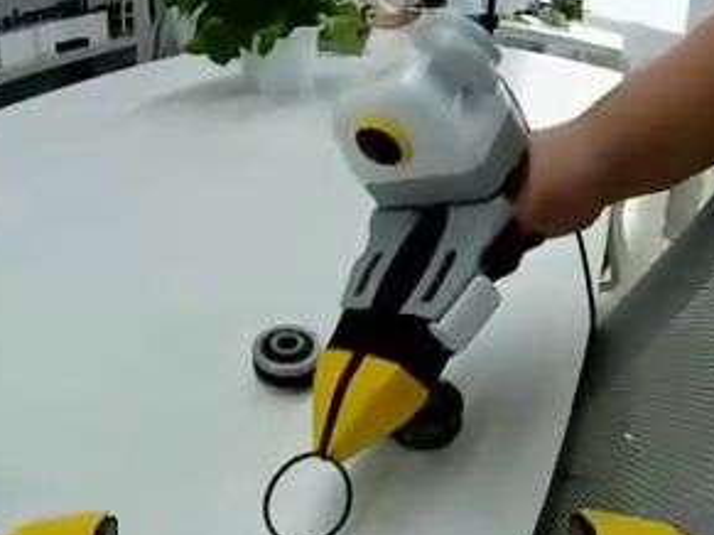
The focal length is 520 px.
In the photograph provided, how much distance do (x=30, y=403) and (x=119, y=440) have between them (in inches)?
2.90

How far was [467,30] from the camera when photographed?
0.203 meters

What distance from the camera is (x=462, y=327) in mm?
209

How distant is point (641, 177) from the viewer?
0.252 metres

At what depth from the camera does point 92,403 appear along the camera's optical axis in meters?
0.276

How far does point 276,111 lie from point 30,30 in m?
2.057

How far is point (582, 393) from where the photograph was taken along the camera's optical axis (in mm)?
342

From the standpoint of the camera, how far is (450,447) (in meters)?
0.264

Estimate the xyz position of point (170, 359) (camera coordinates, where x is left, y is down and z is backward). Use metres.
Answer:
(0.119, 0.058, -0.314)

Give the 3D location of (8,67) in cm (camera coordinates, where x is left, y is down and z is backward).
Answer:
(159.7, -92.9, -187.2)

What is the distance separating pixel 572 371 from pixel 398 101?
0.704ft

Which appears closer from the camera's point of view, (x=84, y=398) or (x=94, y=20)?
(x=84, y=398)

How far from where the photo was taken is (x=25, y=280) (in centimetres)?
38.0

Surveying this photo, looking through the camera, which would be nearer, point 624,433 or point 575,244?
point 624,433

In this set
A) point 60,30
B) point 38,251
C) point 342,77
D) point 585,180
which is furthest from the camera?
point 60,30

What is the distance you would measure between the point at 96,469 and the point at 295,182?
384 millimetres

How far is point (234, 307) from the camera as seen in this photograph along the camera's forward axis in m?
0.364

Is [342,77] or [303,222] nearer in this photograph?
[303,222]

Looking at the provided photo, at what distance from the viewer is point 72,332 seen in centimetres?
32.9

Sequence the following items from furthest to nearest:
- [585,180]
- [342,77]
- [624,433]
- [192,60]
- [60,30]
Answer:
[60,30]
[192,60]
[342,77]
[624,433]
[585,180]

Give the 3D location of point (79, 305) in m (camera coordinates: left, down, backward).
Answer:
(0.211, 0.028, -0.357)

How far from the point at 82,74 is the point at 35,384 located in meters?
2.794

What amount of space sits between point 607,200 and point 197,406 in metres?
0.256
